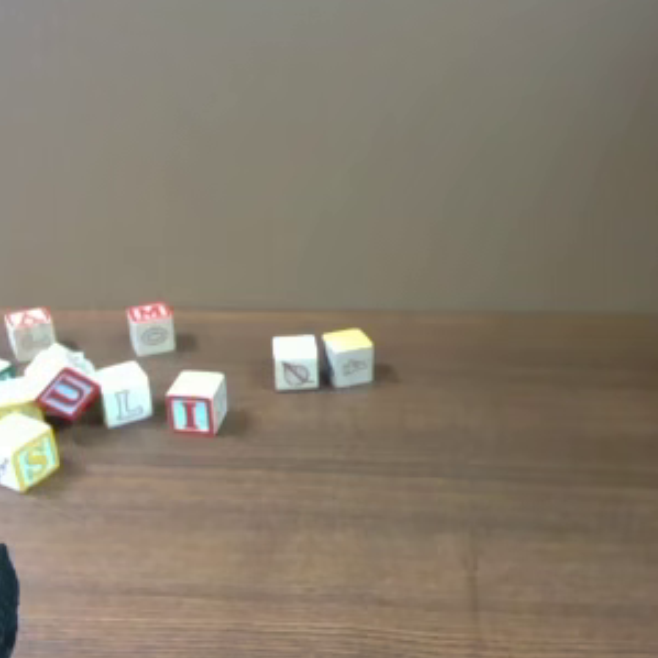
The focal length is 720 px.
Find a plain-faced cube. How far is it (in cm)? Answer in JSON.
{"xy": [346, 344], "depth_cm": 51.0}
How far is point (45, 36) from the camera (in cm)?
54.2
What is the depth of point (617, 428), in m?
0.471
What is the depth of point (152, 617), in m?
0.324
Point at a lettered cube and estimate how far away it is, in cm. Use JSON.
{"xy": [18, 452], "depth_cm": 39.3}
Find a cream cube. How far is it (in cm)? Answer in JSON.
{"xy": [295, 346], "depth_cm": 50.6}
